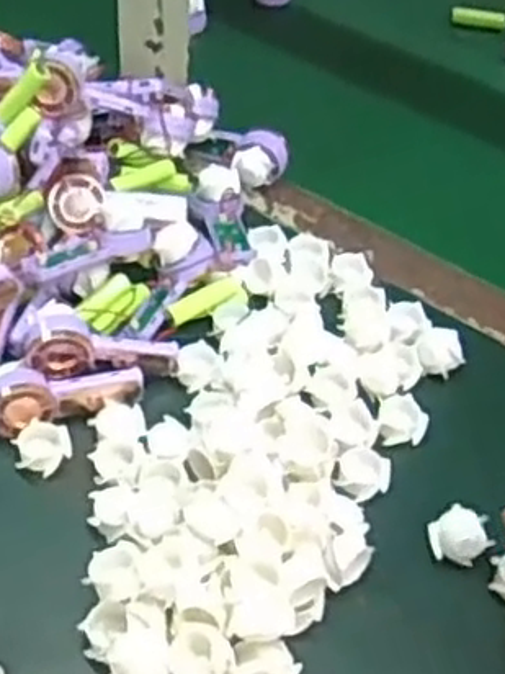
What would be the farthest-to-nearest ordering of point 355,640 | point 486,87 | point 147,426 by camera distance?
point 486,87 > point 147,426 > point 355,640

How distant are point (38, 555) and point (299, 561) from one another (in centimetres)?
14.3

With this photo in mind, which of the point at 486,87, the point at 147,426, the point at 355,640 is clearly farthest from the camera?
the point at 486,87

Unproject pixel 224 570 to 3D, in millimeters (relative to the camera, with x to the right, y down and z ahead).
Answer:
(-14, 118, 531)

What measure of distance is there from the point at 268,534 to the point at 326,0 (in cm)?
62.3

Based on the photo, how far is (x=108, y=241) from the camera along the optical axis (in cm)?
66.7

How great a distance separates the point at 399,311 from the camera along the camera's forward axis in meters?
0.692

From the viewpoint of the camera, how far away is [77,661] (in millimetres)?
535

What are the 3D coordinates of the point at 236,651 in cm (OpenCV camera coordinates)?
(-0.8, 15.5, 51.7)

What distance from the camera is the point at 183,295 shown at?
0.687 meters

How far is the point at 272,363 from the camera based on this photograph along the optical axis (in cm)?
63.8

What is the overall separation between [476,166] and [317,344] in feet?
1.320

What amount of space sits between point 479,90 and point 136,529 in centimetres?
57.3

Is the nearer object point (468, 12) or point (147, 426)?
point (147, 426)

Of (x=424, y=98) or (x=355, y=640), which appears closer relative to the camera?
(x=355, y=640)

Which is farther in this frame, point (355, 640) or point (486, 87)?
point (486, 87)

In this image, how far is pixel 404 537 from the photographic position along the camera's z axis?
58.6cm

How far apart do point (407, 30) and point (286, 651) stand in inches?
25.63

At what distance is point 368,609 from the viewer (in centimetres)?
56.2

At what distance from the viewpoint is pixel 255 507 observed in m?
0.554

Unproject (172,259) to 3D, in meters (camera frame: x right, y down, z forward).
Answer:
(-0.054, -0.052, 0.694)

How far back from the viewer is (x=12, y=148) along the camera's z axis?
660 millimetres

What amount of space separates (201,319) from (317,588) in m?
0.203
